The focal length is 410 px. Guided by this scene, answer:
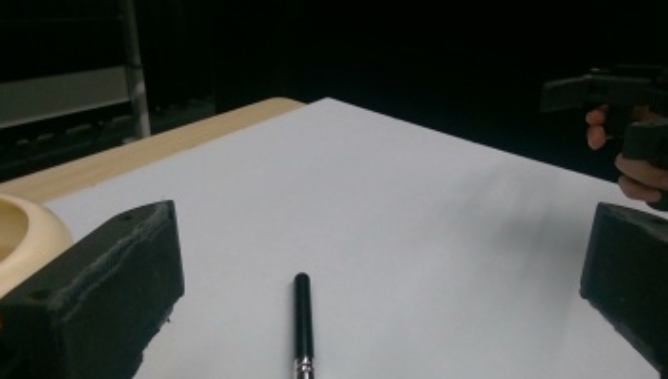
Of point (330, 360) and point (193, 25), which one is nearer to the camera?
point (330, 360)

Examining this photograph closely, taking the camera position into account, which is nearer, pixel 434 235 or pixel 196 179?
pixel 434 235

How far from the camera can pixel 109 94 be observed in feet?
5.823

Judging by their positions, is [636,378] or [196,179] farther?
[196,179]

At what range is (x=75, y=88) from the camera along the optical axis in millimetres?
1654

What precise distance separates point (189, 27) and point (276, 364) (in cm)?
243.5

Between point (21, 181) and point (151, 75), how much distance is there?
2.050 meters

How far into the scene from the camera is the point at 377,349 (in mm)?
262

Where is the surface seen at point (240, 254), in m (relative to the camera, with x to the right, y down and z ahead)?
(-0.073, 0.051, 0.327)

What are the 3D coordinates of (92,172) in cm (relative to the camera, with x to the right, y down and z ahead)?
(-26.0, -1.9, 45.0)

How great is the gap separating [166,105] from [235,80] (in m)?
0.947

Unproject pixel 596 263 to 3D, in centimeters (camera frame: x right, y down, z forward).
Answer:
(5.1, 1.4, 7.8)

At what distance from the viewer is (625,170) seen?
0.332 meters

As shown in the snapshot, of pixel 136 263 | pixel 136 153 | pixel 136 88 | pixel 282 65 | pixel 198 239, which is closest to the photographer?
pixel 136 263

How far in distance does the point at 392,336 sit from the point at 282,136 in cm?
32.4

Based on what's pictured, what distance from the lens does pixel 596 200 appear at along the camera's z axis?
18.44 inches

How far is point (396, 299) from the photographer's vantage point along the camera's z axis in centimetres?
30.2

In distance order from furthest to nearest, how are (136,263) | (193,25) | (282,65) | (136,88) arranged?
1. (193,25)
2. (136,88)
3. (282,65)
4. (136,263)

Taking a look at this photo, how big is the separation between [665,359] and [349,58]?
1.113m

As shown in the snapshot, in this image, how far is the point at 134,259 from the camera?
0.229ft

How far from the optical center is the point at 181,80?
243.4cm

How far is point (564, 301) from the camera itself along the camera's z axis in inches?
12.50

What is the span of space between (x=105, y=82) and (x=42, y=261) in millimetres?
1846
